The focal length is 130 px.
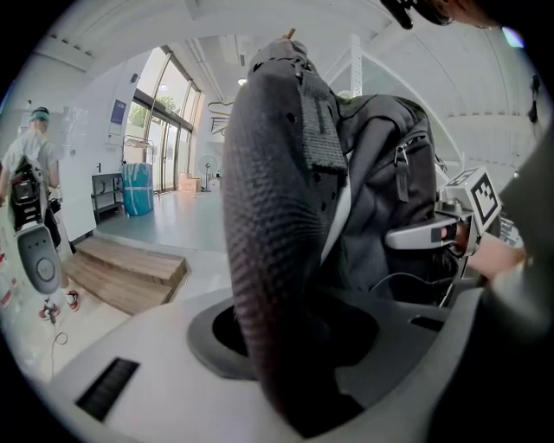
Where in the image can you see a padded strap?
(267,215)

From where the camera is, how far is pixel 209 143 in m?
4.612

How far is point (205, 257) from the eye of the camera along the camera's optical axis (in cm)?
119.3

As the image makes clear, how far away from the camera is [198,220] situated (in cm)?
192.9

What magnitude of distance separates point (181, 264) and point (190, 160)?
5.213 meters

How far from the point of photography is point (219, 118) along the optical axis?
473.7 centimetres

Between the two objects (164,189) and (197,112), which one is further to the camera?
(197,112)

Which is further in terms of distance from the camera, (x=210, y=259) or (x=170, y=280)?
(x=210, y=259)

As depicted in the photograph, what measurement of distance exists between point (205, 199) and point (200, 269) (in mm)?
2765

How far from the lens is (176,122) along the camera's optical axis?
3176mm

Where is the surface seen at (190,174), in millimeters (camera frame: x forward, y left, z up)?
(4592, 3615, 1831)

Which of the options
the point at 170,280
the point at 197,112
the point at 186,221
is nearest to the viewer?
the point at 170,280

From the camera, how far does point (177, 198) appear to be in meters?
3.107

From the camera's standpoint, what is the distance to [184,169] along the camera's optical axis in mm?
4407

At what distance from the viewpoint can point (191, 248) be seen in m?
1.174

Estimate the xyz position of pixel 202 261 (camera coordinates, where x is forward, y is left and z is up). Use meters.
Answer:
(1.195, 0.794, -0.445)

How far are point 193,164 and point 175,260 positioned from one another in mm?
5041

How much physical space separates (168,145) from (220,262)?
15.133 ft
